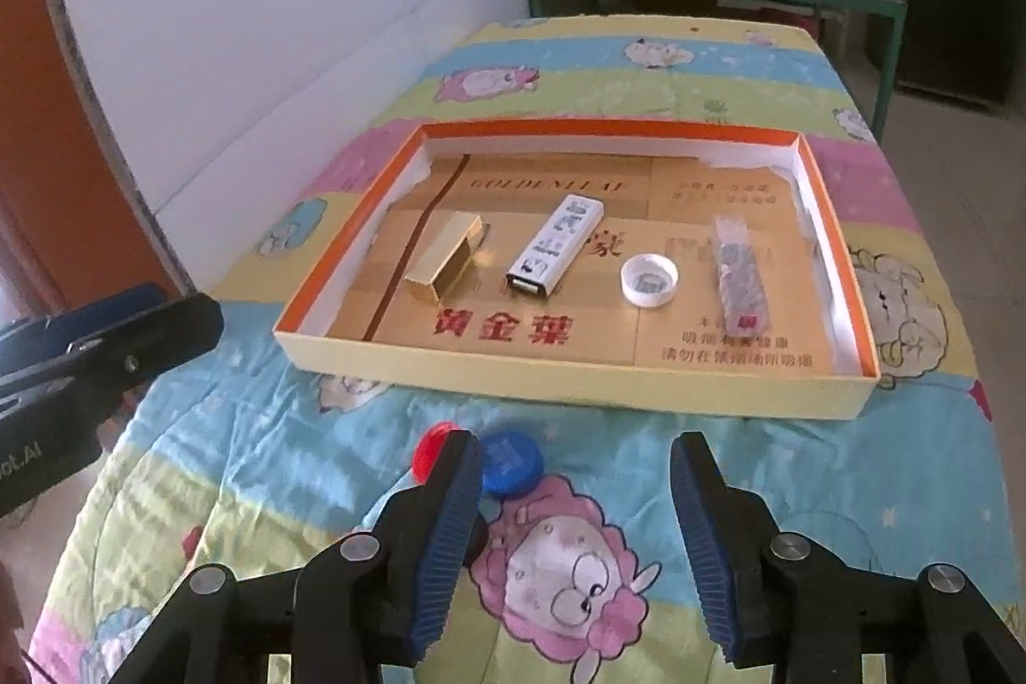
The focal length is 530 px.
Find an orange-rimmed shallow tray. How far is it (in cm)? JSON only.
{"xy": [573, 376], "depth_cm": 22.9}
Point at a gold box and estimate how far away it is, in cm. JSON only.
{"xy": [448, 260], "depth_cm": 29.7}
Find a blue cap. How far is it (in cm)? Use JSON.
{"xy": [510, 463], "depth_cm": 21.5}
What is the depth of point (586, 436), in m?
0.234
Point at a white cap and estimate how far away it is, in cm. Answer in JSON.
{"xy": [649, 279], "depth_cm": 29.5}
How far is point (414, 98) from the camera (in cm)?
53.4
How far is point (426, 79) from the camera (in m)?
0.573
